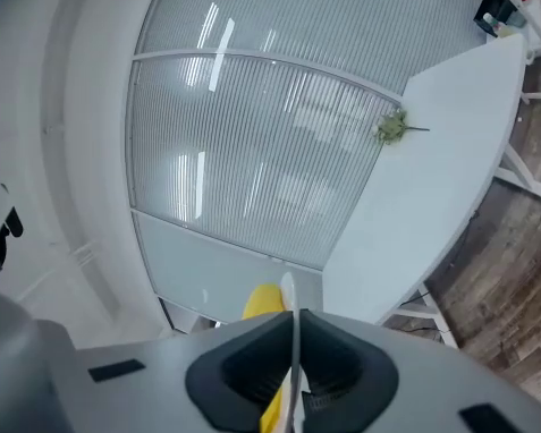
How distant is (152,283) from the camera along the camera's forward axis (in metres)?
1.711

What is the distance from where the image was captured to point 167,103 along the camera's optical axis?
875 mm

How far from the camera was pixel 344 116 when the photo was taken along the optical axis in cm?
70.6

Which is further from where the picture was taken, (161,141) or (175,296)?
(175,296)

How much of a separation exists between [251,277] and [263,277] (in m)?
0.102

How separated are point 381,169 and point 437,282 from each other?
98.3 cm

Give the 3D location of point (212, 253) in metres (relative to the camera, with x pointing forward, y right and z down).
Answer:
(1.248, -0.435, 0.270)

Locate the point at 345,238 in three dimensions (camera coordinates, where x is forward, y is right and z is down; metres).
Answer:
(0.859, 0.401, 0.117)

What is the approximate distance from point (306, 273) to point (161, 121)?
4.492ft

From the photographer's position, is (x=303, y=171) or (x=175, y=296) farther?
(x=175, y=296)

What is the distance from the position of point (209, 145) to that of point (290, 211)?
0.594 metres

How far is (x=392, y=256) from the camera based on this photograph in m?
0.419

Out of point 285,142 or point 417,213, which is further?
point 285,142

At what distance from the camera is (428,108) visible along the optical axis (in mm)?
381

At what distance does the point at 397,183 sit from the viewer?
1.660ft

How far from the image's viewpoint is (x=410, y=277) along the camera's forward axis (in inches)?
12.72

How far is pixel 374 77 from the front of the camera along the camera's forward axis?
581mm

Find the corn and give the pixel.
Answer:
(265, 305)
